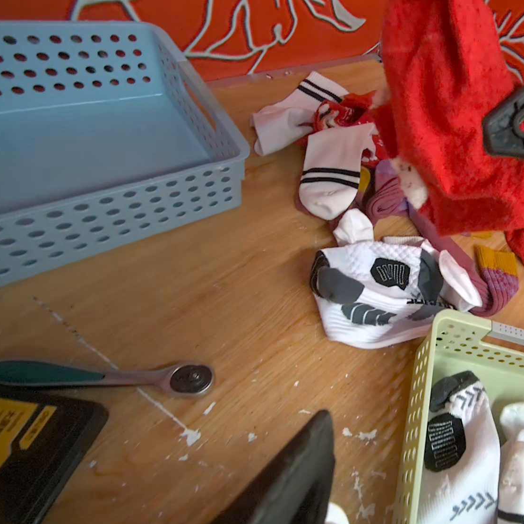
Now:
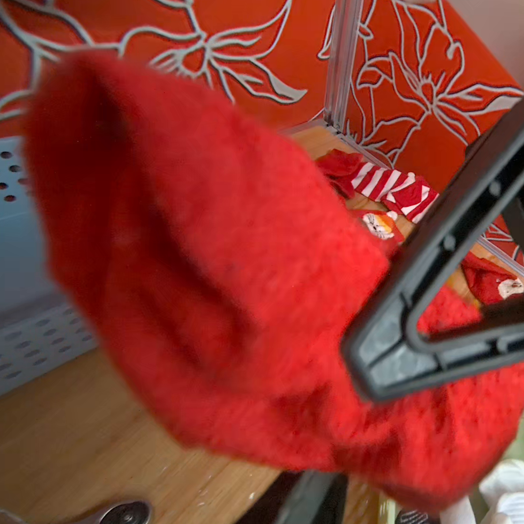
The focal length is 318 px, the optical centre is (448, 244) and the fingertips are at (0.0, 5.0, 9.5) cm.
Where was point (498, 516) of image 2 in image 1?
[519, 444]
